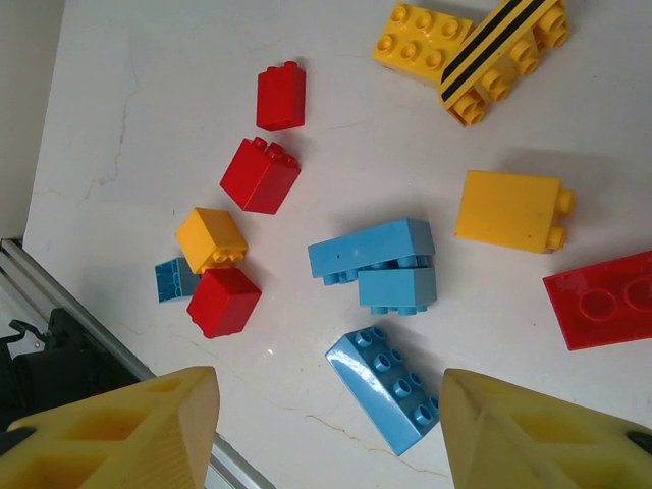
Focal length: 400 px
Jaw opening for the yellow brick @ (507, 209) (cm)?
3.9 centimetres.
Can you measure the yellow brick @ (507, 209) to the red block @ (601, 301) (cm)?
5.2 centimetres.
